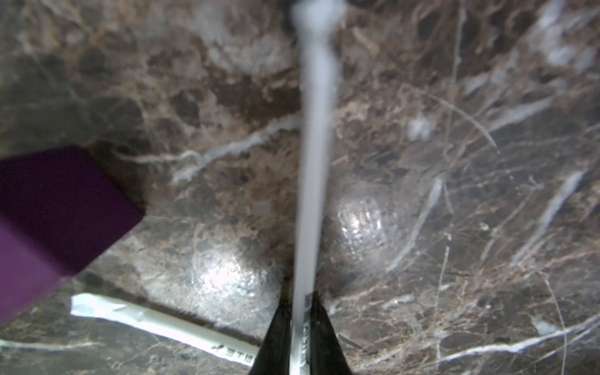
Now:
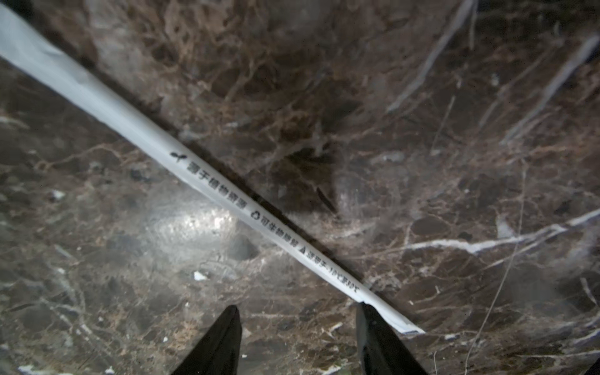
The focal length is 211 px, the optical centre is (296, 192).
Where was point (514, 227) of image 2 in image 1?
[555, 322]
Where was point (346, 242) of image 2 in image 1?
[378, 367]
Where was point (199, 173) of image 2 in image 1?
[235, 355]
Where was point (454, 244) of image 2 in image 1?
[492, 349]
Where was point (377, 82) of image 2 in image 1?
[372, 254]
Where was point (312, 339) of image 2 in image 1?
out of view
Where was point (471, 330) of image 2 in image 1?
out of view
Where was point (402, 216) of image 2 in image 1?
[427, 338]
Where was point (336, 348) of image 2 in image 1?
out of view
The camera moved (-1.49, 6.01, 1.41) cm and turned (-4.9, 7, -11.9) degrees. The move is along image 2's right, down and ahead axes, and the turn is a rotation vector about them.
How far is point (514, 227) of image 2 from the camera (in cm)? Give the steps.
Same point in image 1: (555, 322)
Lens distortion: small, but non-square pixels can throw off triangulation
Depth ~ 11.5 cm
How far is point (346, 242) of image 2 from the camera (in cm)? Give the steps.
Same point in image 1: (378, 367)
Lens distortion: small, but non-square pixels can throw off triangulation
Depth ~ 11.2 cm
